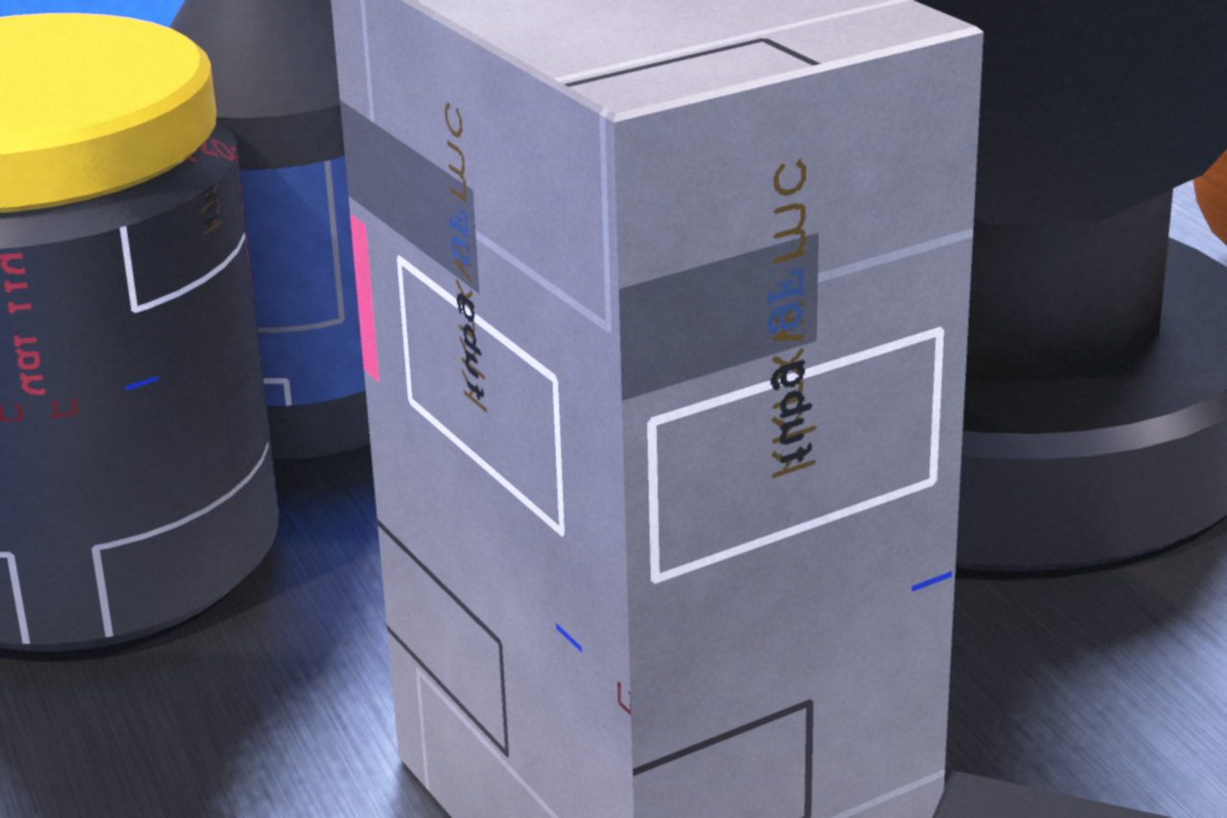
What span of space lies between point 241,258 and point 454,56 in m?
0.152

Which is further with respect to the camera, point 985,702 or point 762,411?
point 985,702

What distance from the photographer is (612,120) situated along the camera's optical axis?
0.997 feet

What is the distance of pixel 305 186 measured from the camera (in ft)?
1.727

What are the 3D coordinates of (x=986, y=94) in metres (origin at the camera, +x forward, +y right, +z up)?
(0.460, 0.076, 0.064)

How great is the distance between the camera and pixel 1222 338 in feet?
1.725

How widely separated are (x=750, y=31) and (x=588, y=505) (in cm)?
7.5

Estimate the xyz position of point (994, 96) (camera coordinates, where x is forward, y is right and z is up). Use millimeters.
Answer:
(460, 77, 64)

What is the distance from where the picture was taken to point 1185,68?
1.499 feet

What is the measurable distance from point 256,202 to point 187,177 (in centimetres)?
6.9

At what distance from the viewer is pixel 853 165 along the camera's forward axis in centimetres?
32.9

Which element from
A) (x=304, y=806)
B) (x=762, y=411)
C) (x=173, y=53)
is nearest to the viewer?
(x=762, y=411)

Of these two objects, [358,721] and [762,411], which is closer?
[762,411]

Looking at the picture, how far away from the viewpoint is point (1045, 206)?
1.547 feet

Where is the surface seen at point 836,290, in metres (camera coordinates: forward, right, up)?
(0.337, 0.033, 0.018)

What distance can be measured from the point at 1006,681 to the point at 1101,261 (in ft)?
0.322

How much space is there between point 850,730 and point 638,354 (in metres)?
0.091

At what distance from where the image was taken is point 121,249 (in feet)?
1.461

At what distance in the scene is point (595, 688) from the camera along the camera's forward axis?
358mm

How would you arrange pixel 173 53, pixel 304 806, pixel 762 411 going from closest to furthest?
pixel 762 411 → pixel 304 806 → pixel 173 53

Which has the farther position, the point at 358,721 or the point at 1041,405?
the point at 1041,405

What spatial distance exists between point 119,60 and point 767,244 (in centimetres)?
19.7

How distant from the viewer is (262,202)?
1.727 ft
